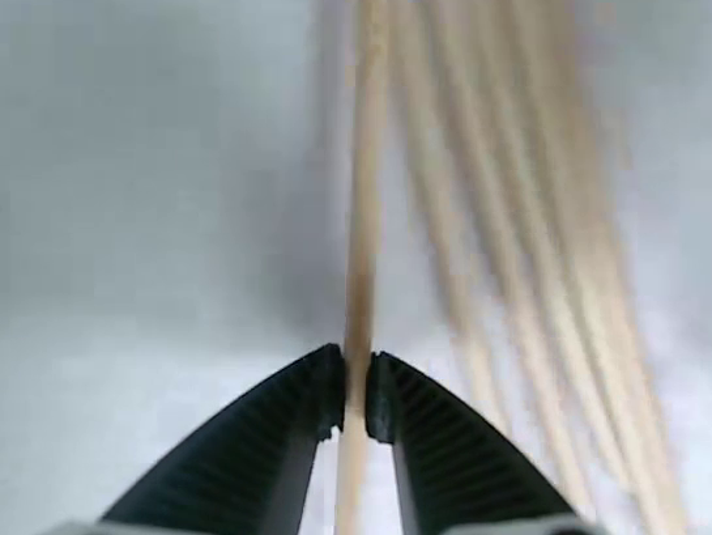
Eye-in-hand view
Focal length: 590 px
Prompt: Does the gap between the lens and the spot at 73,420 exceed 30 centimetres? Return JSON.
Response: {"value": false}

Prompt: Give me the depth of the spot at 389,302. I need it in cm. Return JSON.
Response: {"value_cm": 14}

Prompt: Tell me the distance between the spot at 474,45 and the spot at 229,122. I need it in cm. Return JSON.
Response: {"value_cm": 5}

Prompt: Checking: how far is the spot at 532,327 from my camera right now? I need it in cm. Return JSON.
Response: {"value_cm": 14}

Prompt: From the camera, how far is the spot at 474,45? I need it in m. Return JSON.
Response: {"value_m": 0.12}

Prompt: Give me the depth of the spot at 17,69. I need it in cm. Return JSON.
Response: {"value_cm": 11}

